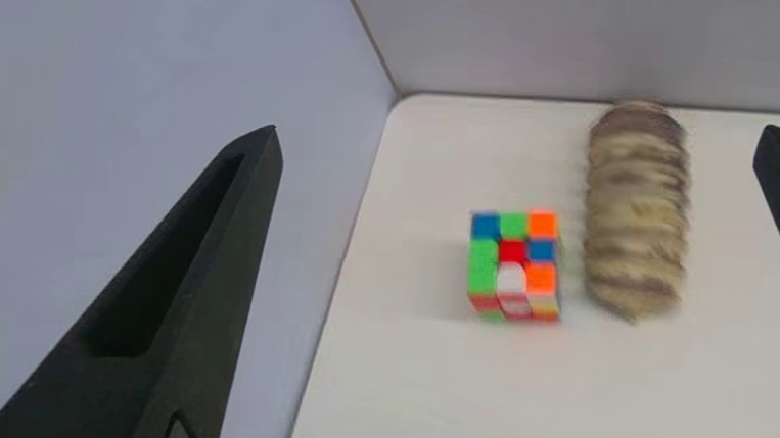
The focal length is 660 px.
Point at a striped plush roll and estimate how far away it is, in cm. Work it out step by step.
Pixel: (636, 209)
Endpoints: (634, 322), (640, 100)
Span in pixels = sqrt((640 - 634)^2 + (322 - 100)^2) = 222 px
Physical span: about 15.7 cm
Depth = focal length * physical span / span in pixels = 660 * 15.7 / 222 = 46.7 cm
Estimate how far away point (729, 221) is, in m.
0.462
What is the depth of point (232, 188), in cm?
10.1
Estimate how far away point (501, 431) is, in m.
0.420
